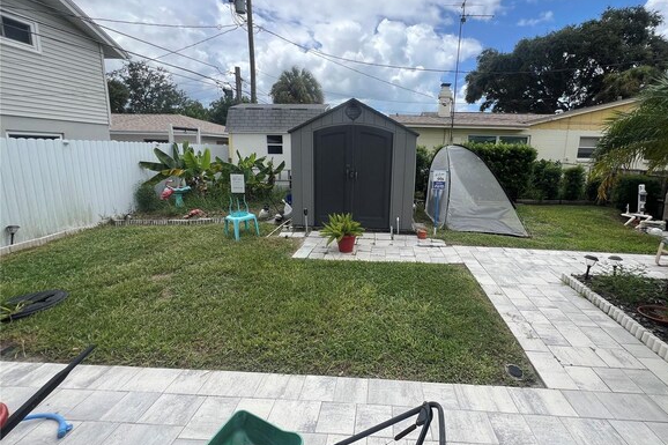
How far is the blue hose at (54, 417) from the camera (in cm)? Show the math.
Opposite edges: (30, 413), (68, 433)
Actual size ≈ 27.7 cm
Apparent size = √((68 − 30)² + (433 − 413)²) = 43 px
Focal length ≈ 300 px
Depth = focal length × actual size / apparent size = 300 × 27.7 / 43 = 193.3 cm
